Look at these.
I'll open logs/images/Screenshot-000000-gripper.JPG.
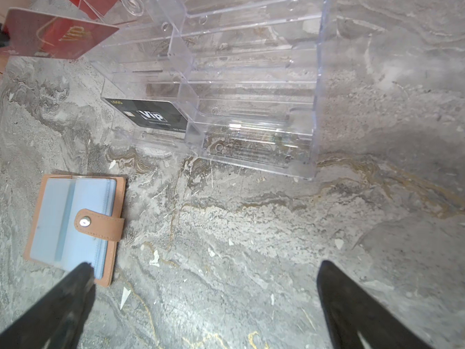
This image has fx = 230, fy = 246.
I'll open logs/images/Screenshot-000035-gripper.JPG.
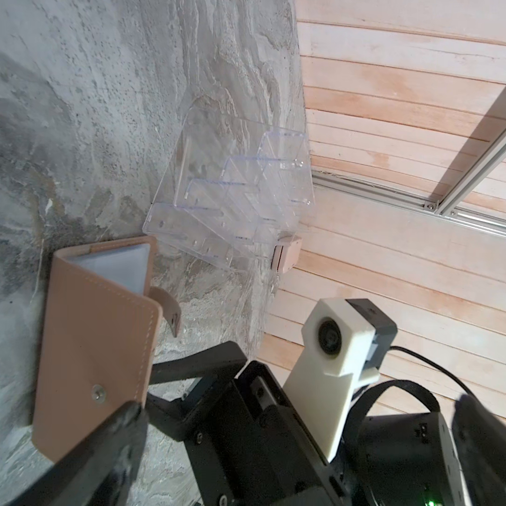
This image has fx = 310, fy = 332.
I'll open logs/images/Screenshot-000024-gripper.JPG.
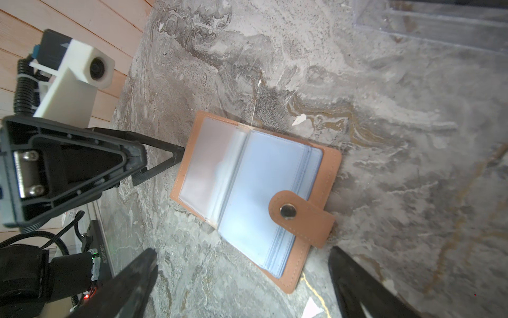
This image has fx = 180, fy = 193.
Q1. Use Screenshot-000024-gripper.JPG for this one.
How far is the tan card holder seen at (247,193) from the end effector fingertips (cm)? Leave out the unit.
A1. 6.3

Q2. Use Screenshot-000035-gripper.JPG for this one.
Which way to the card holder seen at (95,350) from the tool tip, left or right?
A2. left

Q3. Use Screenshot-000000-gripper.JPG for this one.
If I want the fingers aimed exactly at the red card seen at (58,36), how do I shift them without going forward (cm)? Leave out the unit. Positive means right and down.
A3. -9.3, -8.0

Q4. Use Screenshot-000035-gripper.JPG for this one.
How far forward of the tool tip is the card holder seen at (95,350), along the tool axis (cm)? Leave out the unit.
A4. 5.4

